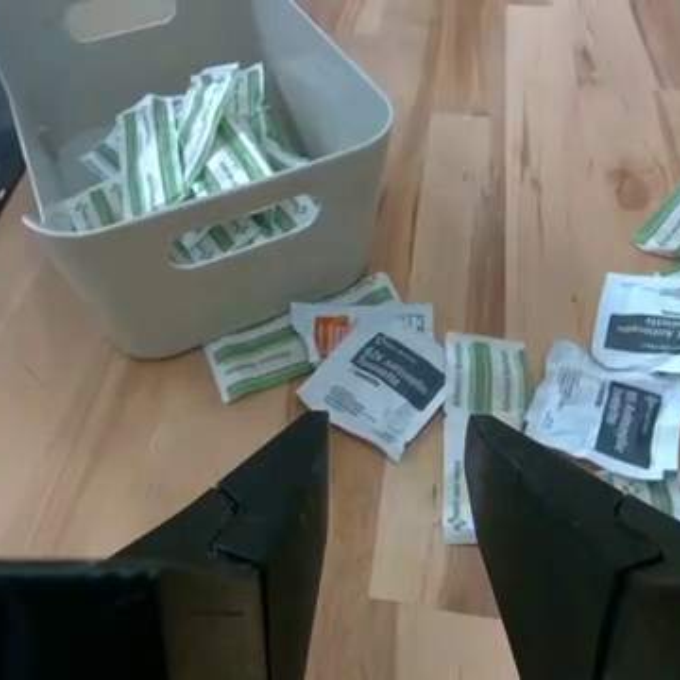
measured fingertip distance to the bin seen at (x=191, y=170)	21.6 centimeters
